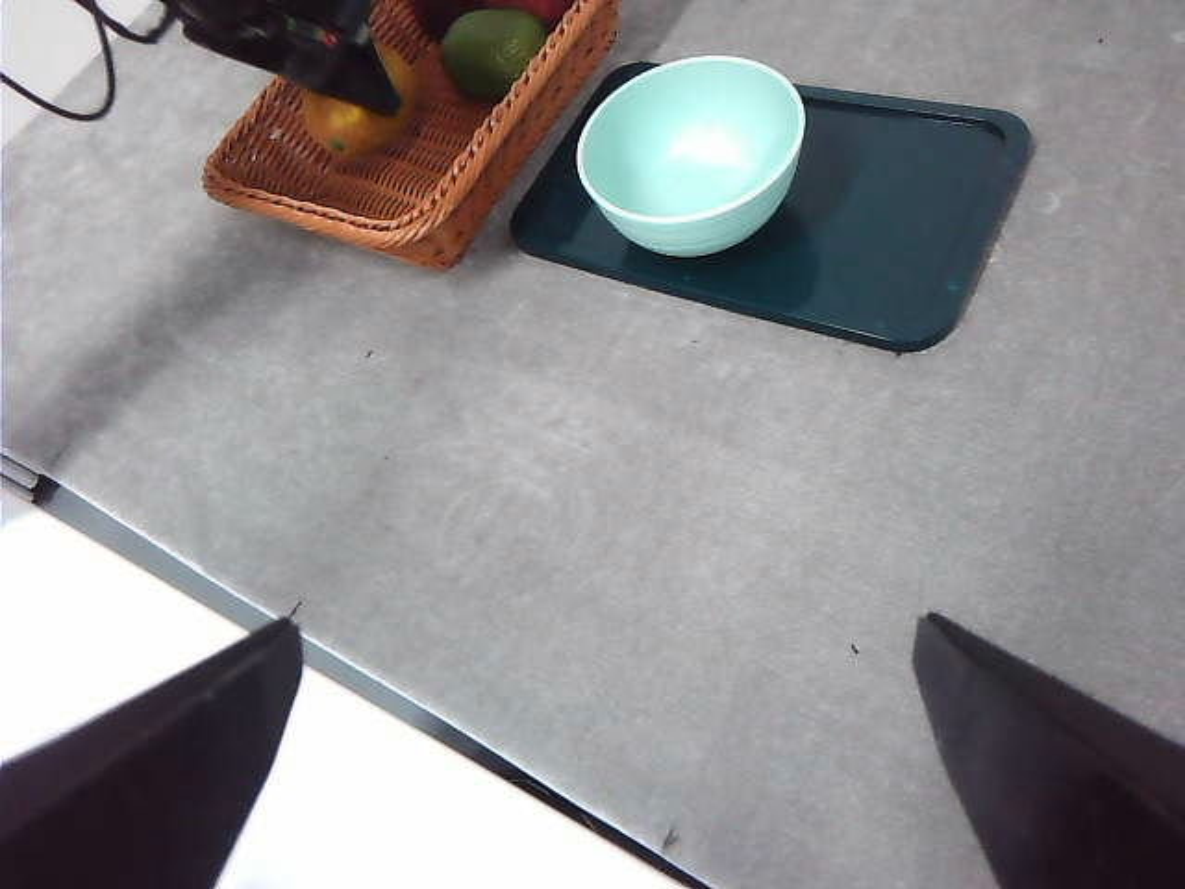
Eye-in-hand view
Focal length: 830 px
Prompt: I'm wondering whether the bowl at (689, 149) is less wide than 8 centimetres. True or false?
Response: false

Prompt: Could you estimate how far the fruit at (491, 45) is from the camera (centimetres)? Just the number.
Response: 51.9

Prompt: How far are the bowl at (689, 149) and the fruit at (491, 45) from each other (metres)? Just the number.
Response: 0.144

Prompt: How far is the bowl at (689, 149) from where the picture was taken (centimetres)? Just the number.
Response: 48.9

